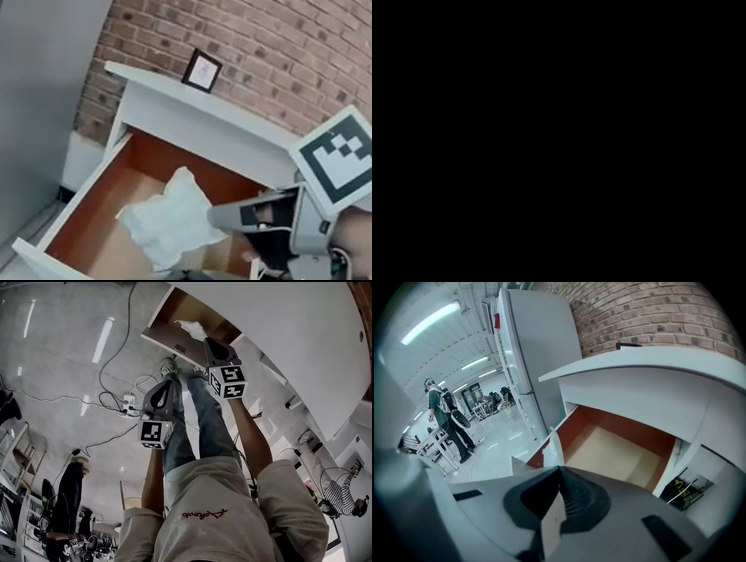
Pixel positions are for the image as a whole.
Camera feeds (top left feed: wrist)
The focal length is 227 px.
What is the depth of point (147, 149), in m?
0.465
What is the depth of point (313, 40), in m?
0.765
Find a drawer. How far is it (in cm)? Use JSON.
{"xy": [105, 209], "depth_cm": 42.0}
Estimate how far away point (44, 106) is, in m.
0.655
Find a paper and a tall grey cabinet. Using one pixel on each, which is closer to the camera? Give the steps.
Paper: at (170, 217), depth: about 27.1 cm
Tall grey cabinet: at (11, 5), depth: about 34.8 cm
Comparison: 27.1 < 34.8
Closer to the camera: paper
